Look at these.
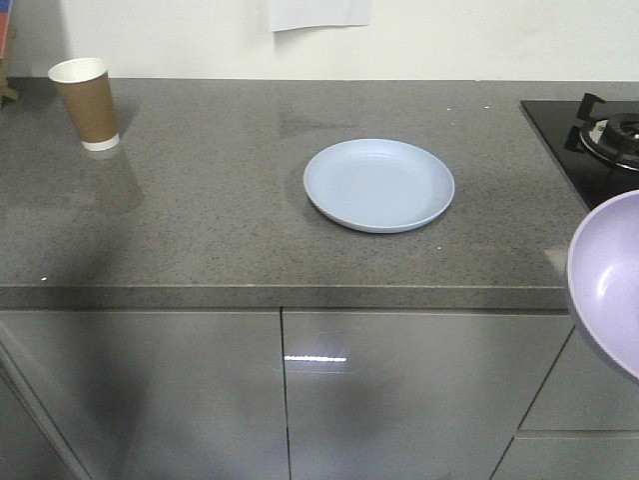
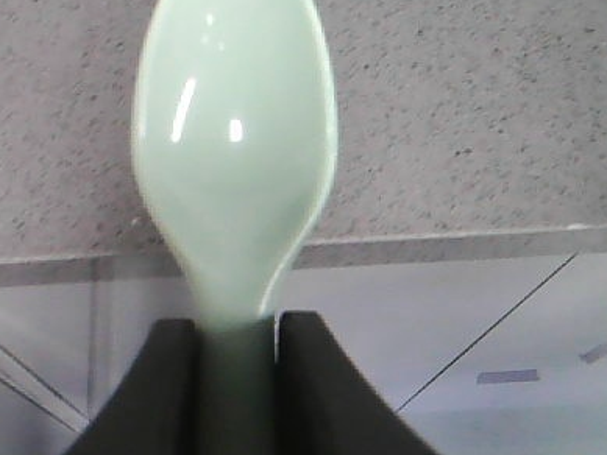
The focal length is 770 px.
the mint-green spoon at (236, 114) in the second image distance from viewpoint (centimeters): 15.8
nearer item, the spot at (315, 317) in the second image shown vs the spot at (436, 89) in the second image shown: spot at (315, 317) in the second image shown
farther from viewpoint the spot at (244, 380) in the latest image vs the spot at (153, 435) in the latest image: spot at (244, 380) in the latest image
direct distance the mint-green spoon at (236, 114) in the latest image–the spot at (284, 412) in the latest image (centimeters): 7.2
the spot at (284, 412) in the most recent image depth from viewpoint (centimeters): 10.6
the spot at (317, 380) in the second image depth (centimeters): 9.7
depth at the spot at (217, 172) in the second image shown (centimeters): 14.7
